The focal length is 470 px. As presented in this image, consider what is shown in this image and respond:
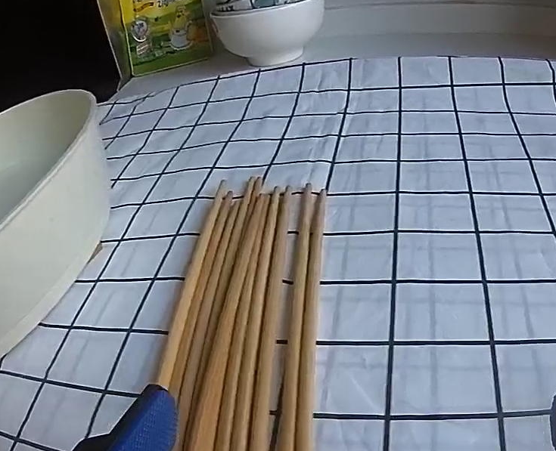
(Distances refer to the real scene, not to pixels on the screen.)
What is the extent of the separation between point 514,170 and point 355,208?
11.4 cm

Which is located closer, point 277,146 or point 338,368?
point 338,368

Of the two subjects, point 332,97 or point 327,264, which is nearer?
point 327,264

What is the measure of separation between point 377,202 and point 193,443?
0.596ft

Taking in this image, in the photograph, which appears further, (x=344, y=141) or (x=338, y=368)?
(x=344, y=141)

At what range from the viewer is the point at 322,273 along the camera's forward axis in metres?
0.249

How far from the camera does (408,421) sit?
0.172 meters

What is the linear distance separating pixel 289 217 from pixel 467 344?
135mm

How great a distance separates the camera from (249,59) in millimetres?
531

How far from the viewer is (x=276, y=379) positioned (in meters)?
0.203

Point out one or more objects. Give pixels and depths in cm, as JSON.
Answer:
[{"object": "wooden chopsticks", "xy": [250, 361], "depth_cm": 20.7}, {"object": "checked cloth", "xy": [513, 285], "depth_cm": 21.3}]

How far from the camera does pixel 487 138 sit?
32.2 centimetres

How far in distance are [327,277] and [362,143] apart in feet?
0.462

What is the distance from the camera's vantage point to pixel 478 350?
0.621 ft

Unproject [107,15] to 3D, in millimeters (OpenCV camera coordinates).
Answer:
(-243, -287, 562)

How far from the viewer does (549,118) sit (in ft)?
1.090

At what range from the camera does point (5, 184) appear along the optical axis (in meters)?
0.394

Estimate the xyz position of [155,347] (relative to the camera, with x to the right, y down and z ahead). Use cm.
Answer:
(-6.6, 6.2, 23.3)
